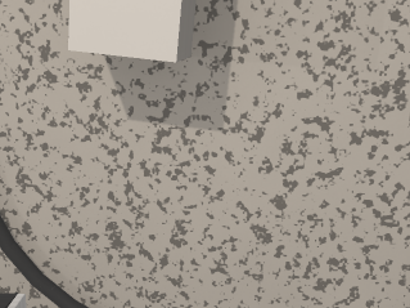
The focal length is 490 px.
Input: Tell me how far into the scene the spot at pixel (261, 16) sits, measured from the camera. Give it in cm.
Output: 16.0
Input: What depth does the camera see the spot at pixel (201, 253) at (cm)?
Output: 18.5
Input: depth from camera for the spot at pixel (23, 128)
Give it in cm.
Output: 18.0
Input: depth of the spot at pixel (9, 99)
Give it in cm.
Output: 17.8
